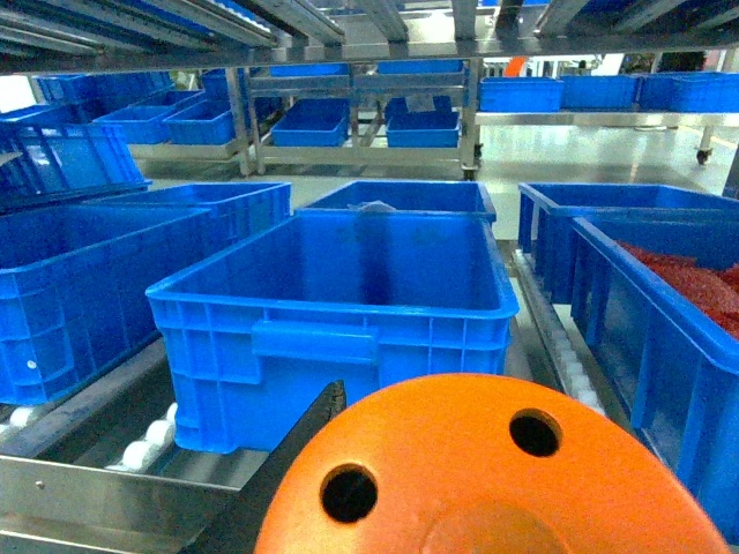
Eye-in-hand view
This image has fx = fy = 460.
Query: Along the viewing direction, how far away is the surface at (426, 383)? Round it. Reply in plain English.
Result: Around 8 cm.
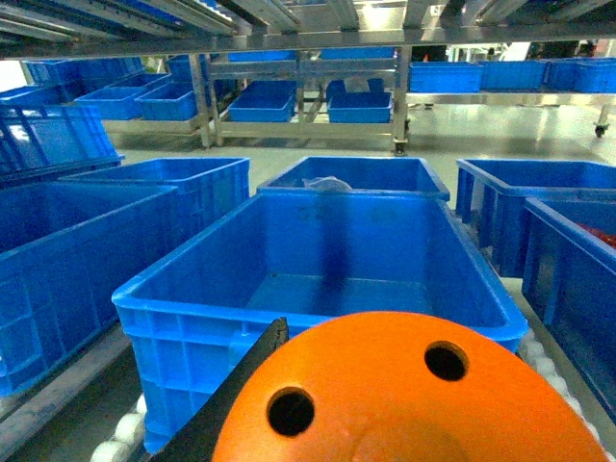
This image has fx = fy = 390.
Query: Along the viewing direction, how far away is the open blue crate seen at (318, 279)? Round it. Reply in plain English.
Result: Around 71 cm.
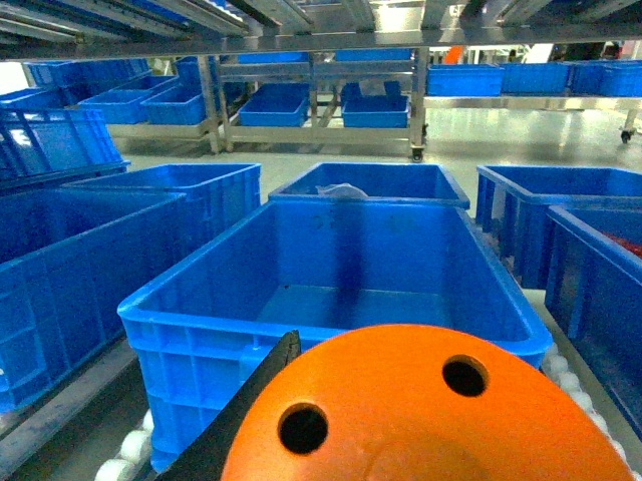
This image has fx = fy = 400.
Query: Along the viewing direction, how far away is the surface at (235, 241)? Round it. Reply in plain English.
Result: Around 52 cm.
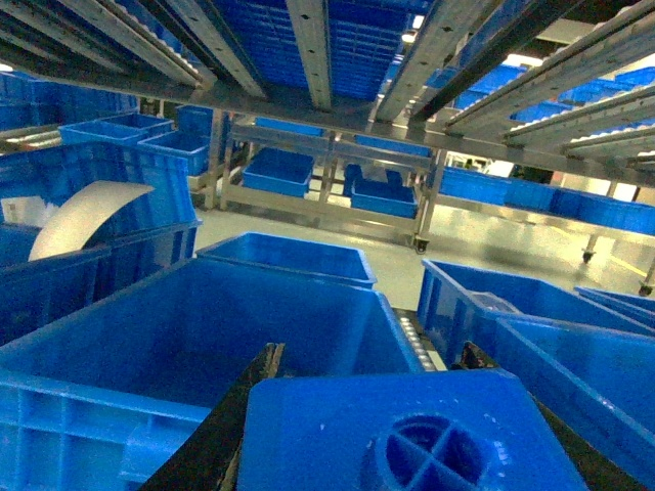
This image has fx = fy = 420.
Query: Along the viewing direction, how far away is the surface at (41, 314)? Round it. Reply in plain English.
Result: Around 50 cm.
